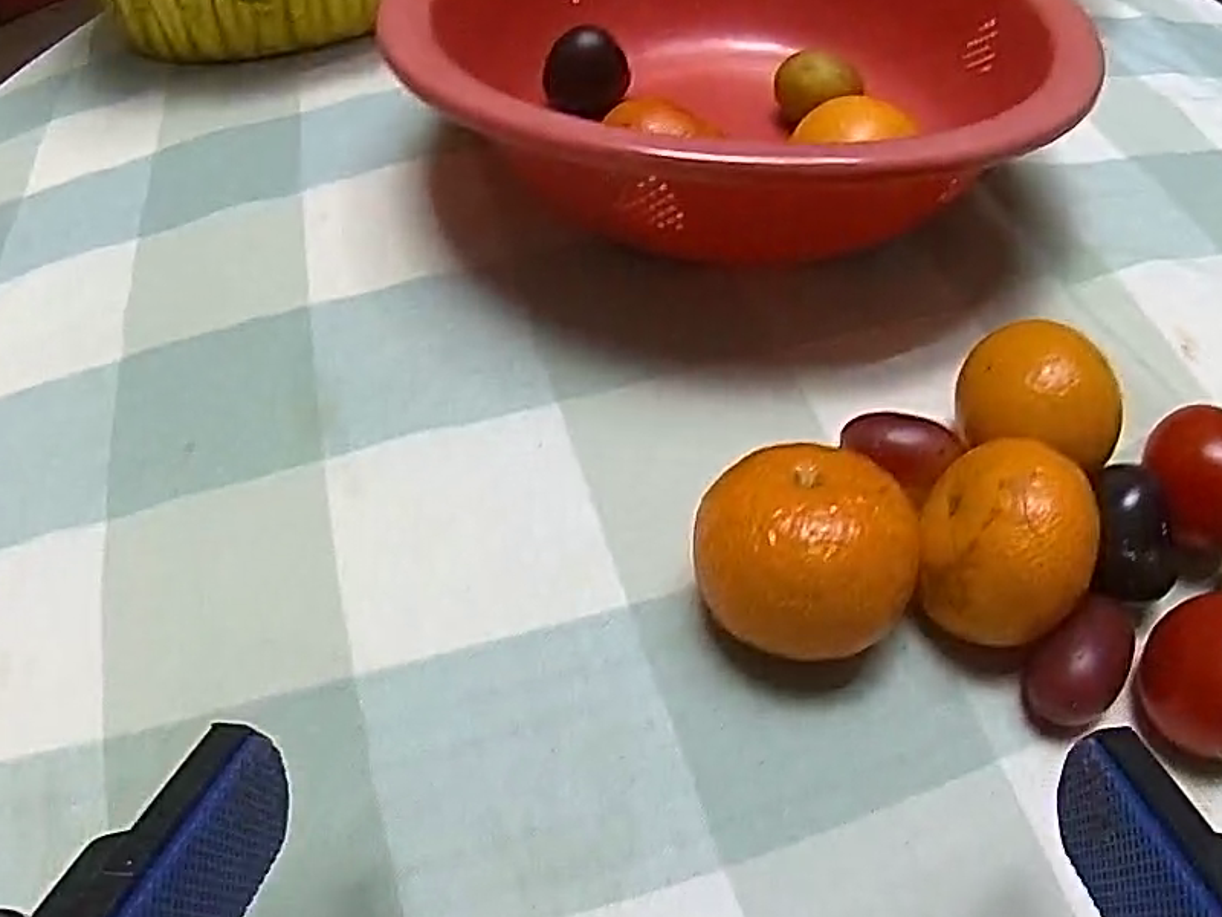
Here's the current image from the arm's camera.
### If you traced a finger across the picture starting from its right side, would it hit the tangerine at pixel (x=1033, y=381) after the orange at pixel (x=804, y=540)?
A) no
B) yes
A)

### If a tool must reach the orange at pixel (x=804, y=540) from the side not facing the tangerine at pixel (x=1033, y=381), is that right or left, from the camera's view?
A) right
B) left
B)

